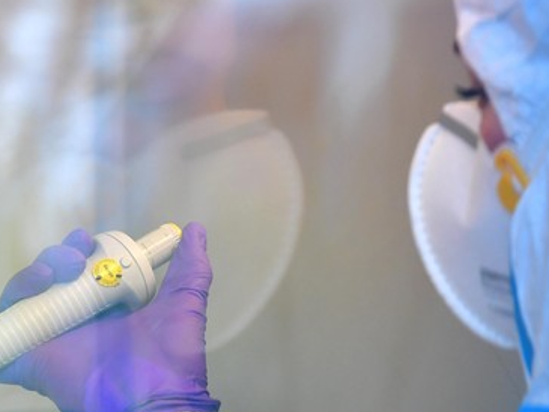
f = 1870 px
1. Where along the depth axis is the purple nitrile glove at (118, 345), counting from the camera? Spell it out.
One hundred seven centimetres.
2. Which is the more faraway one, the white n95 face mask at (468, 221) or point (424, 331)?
Point (424, 331).
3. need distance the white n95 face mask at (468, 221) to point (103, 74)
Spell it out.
Thirty-seven centimetres.
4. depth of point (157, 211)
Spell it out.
One hundred nine centimetres.
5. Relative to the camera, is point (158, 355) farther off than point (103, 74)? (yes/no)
No.
